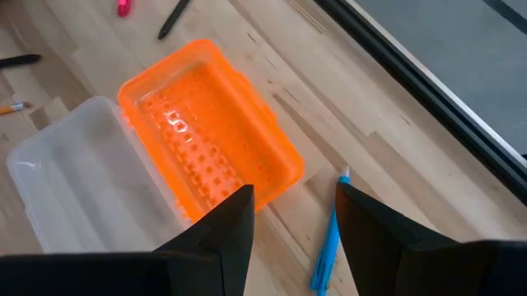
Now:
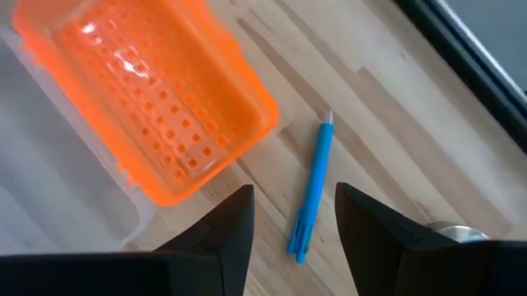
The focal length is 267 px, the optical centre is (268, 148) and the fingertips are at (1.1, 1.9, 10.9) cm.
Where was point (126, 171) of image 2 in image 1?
[182, 208]
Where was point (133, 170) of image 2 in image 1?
[187, 207]
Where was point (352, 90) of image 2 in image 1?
[365, 149]
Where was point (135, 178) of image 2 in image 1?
[188, 214]
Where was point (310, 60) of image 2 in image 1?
[330, 125]
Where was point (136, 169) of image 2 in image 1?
[189, 207]
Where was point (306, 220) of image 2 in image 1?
[326, 260]
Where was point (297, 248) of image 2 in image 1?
[318, 285]
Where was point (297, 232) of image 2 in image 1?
[318, 270]
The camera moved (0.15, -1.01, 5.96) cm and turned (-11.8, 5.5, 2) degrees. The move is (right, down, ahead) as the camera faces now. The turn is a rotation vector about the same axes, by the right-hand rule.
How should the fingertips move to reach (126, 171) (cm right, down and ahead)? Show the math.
Match in image 1: (182, 208)
Lens distortion: small
Corrected for the turn = (182, 208) rotated by (11.8, -5.5, -2) degrees = (157, 157)
Disparity in x = 157 - 126 = 31 px
Pixels from centre = 157 - 268 = -111 px
Depth = (focal length * move right - pixels from centre * move ahead) / disparity = (267 * 0.15 - (-111) * 5.96) / 31 = (40.05 - (-661.56)) / 31 = 701.61 / 31 = 22.6 cm
Right of the camera = (x - centre x) * depth / focal length = (126 - 268) * 22.6 / 267 = -12.0 cm
Down from the camera = (y - centre y) * depth / focal length = (171 - 148) * 22.6 / 267 = 1.9 cm
From the fingertips = (right, down, depth) - fingertips = (-12.0, 1.9, 22.6) - (1.1, 1.9, 10.9) = (-13.1, 0.0, 11.7) cm
Would closing now pinch that exact spot? no
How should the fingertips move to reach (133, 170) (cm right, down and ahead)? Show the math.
Match in image 1: (187, 207)
Lens distortion: small
Corrected for the turn = (187, 207) rotated by (11.8, -5.5, -2) degrees = (162, 155)
Disparity in x = 162 - 133 = 29 px
Pixels from centre = 162 - 268 = -106 px
Depth = (focal length * move right - pixels from centre * move ahead) / disparity = (267 * 0.15 - (-106) * 5.96) / 29 = (40.05 - (-631.76)) / 29 = 671.81 / 29 = 23.2 cm
Right of the camera = (x - centre x) * depth / focal length = (133 - 268) * 23.2 / 267 = -11.7 cm
Down from the camera = (y - centre y) * depth / focal length = (170 - 148) * 23.2 / 267 = 1.9 cm
From the fingertips = (right, down, depth) - fingertips = (-11.7, 1.9, 23.2) - (1.1, 1.9, 10.9) = (-12.8, 0.0, 12.3) cm
Would closing now pinch that exact spot? no
